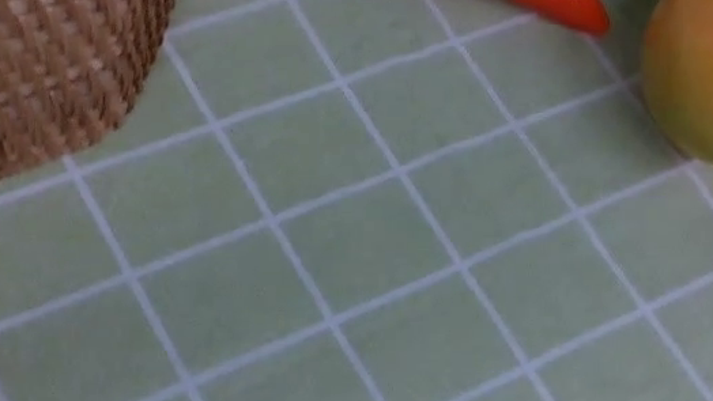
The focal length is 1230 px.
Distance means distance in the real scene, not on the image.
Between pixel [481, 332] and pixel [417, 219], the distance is two inches.
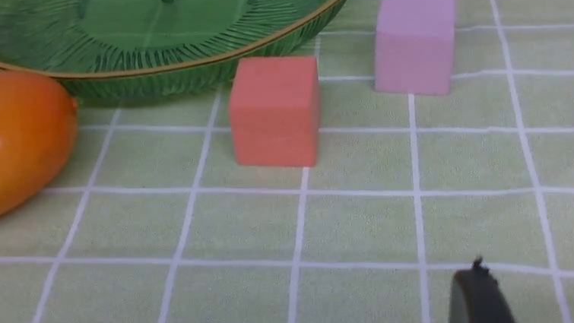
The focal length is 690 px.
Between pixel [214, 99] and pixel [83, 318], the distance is five inches.
